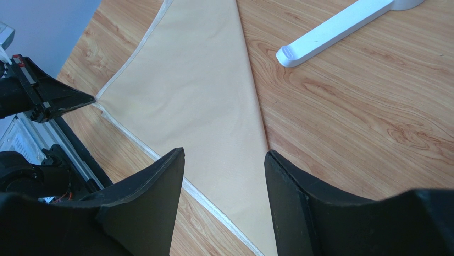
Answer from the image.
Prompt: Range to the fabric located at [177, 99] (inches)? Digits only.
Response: 17.0

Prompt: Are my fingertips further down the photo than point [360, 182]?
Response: no

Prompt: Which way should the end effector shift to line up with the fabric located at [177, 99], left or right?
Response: left

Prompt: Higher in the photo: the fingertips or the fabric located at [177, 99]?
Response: the fabric located at [177, 99]

